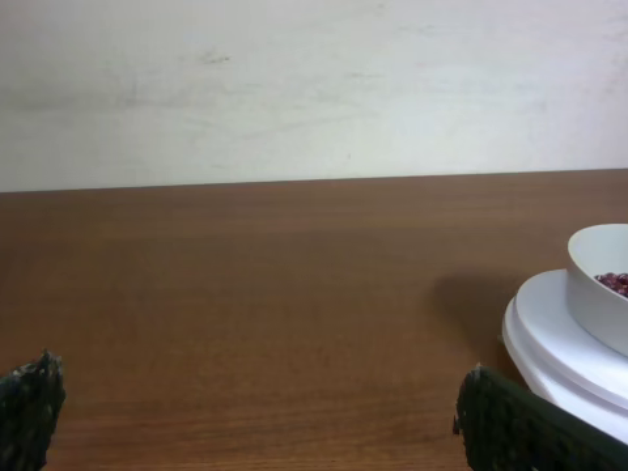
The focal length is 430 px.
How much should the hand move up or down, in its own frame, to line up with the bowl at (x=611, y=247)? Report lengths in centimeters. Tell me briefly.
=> It's 7.7 cm down.
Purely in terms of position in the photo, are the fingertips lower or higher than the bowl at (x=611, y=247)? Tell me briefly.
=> The fingertips are lower in the photo.
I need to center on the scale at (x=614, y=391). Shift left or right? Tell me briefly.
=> Going by the photo, right.
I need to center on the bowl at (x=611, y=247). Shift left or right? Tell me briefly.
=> Going by the photo, right.
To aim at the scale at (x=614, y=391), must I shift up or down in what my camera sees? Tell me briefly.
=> That's a move down.
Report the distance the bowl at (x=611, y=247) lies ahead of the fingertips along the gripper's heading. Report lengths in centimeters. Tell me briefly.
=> 21.4 cm from the fingertips.
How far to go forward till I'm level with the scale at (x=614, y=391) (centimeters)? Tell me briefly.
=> It's 11.3 cm.
